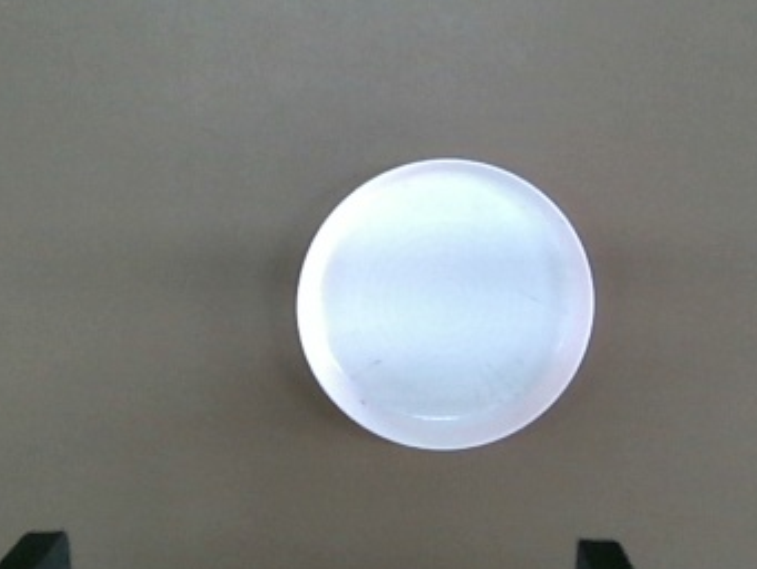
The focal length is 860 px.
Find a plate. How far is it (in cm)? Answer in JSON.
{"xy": [442, 285], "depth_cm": 54.6}
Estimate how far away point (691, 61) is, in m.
0.528
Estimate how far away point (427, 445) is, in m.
0.552
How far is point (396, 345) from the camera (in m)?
0.551
